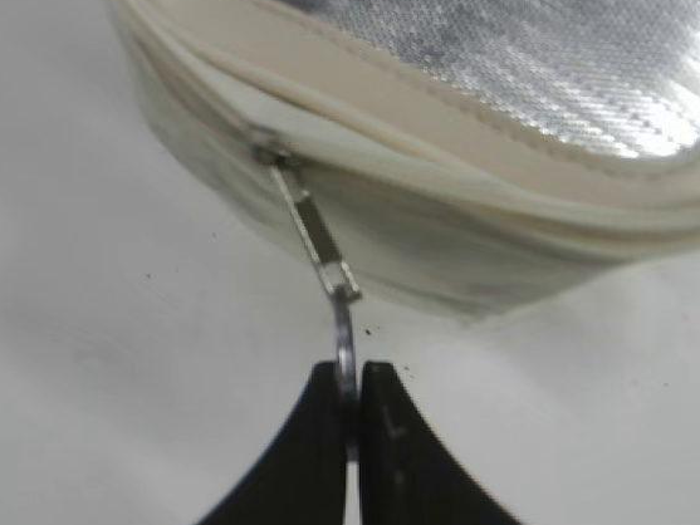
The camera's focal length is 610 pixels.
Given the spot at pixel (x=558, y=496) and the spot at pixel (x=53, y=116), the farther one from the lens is the spot at pixel (x=53, y=116).
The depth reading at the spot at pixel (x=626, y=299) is 17.8 cm.
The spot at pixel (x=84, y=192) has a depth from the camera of 19.4 cm.
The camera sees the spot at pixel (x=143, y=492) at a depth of 17.3 cm.
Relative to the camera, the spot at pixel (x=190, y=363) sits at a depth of 18.0 cm.
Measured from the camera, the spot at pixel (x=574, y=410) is 17.0 cm away.
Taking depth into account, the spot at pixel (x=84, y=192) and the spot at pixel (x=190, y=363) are 6.5 cm apart.
